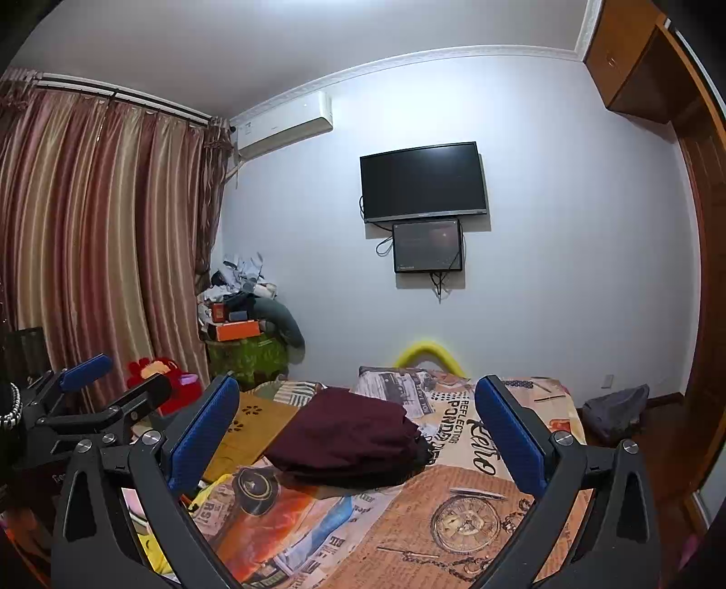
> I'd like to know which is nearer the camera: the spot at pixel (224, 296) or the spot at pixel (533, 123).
spot at pixel (533, 123)
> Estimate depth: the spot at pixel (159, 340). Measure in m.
1.54
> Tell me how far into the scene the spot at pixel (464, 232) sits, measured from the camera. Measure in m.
1.48
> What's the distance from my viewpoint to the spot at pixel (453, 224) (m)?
1.43
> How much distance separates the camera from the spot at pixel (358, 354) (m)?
1.83
